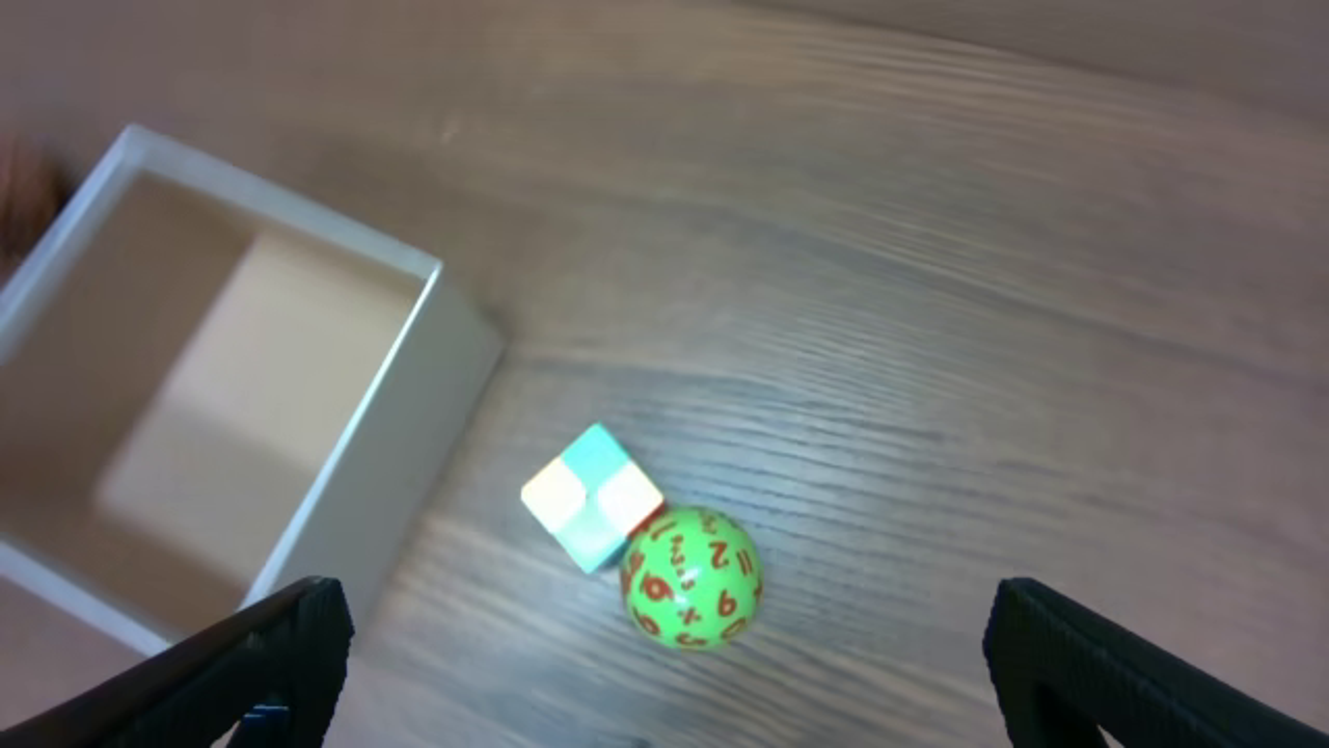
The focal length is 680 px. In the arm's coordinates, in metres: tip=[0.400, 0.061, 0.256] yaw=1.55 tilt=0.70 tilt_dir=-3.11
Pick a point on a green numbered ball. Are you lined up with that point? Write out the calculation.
Green numbered ball: pixel (690, 570)
Spot straight below the gripper: (679, 579)
Error right in the picture ≈ 0.004 m
Error up in the picture ≈ 0.004 m
Picture right, in the arm's axes = (cos(yaw), sin(yaw)) = (cos(1.55), sin(1.55)) = (0.021, 1.000)
Picture up, in the arm's axes = (-sin(yaw), cos(yaw)) = (-1.000, 0.021)
Move = error right × picture right + error up × picture up = 0.004 × (0.021, 1.000) + 0.004 × (-1.000, 0.021) = (-0.004, 0.004) m
New position = tip + move = (0.400, 0.061) + (-0.004, 0.004) = (0.396, 0.065) m
Distance to move = √((-0.004)² + 0.004²) = 0.006 m
Lined up (within 0.02 m)? 0.006 < 0.02, so yes
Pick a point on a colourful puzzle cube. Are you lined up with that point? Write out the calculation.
Colourful puzzle cube: pixel (592, 497)
Spot straight below the gripper: (679, 579)
Error right in the picture ≈ -0.042 m
Error up in the picture ≈ 0.036 m
Picture right, in the arm's axes = (cos(yaw), sin(yaw)) = (cos(1.55), sin(1.55)) = (0.021, 1.000)
Picture up, in the arm's axes = (-sin(yaw), cos(yaw)) = (-1.000, 0.021)
Move = error right × picture right + error up × picture up = -0.042 × (0.021, 1.000) + 0.036 × (-1.000, 0.021) = (-0.037, -0.041) m
New position = tip + move = (0.400, 0.061) + (-0.037, -0.041) = (0.363, 0.020) m
Distance to move = √((-0.037)² + (-0.041)²) = 0.055 m
Lined up (within 0.02 m)? 0.055 ≥ 0.02, so no
